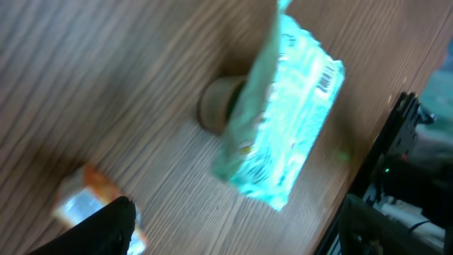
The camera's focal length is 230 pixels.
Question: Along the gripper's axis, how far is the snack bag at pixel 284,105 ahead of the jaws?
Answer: 69 mm

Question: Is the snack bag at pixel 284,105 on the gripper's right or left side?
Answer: right

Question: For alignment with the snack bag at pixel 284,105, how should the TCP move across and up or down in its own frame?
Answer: right: 37 mm / up: 20 mm

